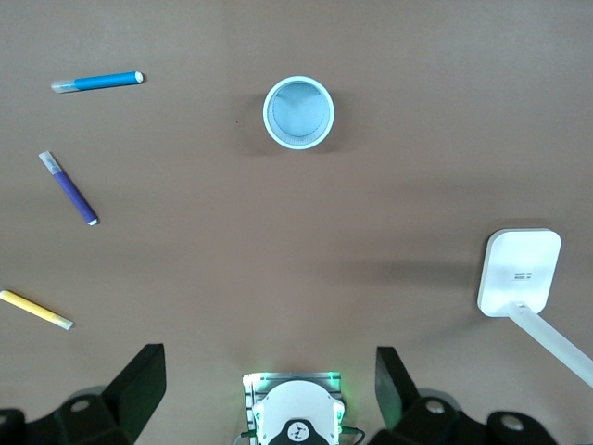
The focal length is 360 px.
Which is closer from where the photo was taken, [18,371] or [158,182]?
[158,182]

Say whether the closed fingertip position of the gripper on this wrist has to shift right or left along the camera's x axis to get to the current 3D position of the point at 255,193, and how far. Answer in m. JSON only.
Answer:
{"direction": "left", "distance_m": 0.061}

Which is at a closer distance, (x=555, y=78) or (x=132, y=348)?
(x=555, y=78)

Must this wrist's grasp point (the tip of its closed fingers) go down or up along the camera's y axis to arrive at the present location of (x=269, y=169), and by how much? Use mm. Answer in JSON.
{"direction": "up", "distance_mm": 148}

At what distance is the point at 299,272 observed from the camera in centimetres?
64.2

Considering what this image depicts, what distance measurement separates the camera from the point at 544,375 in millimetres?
721

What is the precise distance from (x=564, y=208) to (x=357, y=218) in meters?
0.351

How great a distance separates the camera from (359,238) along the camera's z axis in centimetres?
61.9

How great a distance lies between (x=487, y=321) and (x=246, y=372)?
0.481 metres

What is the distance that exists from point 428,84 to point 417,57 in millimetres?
43

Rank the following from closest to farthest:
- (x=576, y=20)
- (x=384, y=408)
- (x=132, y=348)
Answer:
(x=384, y=408) < (x=576, y=20) < (x=132, y=348)

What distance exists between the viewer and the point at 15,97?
0.541 meters

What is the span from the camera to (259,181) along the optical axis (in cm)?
58.5

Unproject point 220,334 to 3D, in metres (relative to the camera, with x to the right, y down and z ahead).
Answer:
(-0.150, 0.212, 0.688)

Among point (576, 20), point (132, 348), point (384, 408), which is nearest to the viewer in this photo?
point (384, 408)

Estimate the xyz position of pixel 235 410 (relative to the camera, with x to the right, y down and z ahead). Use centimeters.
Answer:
(-13.3, 39.4, 75.5)

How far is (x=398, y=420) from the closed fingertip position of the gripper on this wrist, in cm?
6.7

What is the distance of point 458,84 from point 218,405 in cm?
75.0

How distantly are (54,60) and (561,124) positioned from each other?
776 millimetres

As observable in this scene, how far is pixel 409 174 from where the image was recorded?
0.581 meters

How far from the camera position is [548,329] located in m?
0.554

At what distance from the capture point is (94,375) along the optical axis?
72.3 cm

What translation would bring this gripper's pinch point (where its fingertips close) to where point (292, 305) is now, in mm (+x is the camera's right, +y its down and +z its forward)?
(-1, 91, 502)

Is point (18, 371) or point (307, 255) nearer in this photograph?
point (307, 255)

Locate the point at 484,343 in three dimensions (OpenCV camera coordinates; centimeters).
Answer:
(36.2, 23.3, 69.4)

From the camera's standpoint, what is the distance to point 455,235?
2.026 ft

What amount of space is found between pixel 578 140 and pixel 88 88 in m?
0.760
